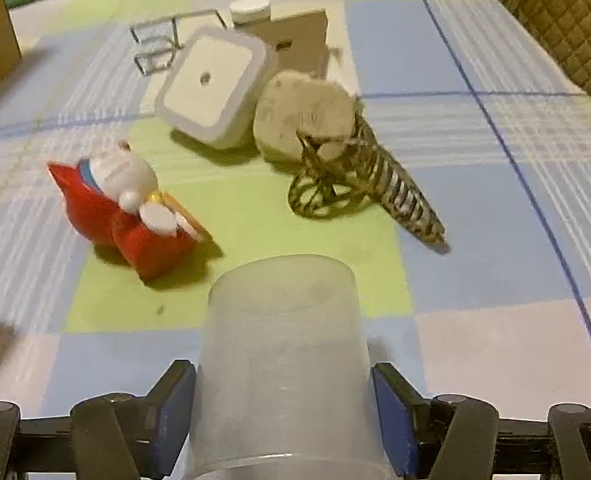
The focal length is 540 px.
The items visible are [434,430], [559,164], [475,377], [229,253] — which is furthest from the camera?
[559,164]

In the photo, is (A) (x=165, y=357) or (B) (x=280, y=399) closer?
(B) (x=280, y=399)

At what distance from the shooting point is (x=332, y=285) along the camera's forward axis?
0.147 metres

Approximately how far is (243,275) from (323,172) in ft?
0.400

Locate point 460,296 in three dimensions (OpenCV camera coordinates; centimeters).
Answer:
(6.9, 2.4, 22.2)

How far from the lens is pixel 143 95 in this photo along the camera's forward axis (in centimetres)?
36.3

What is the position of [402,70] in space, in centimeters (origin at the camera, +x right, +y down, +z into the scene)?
(7.5, -11.8, 36.4)

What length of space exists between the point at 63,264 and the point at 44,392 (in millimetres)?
72

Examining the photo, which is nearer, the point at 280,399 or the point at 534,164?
the point at 280,399

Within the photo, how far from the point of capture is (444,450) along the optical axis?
7.7 cm

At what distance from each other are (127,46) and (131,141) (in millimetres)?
151

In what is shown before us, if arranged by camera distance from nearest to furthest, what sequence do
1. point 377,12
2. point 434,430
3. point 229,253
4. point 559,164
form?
point 434,430, point 229,253, point 559,164, point 377,12

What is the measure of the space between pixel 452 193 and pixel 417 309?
7.8cm

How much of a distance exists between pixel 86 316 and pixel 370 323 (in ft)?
0.400

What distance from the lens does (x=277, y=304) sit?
0.463 ft

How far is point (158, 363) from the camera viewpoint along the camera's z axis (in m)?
0.207

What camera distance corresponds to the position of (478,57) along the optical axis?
377 mm

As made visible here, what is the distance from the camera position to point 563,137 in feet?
0.989

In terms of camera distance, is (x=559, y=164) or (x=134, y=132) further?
(x=134, y=132)

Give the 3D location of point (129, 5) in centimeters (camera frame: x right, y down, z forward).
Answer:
(-16.7, -23.8, 50.0)

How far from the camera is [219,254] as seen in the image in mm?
249

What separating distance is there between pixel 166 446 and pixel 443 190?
21.0cm

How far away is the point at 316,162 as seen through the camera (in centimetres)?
26.0
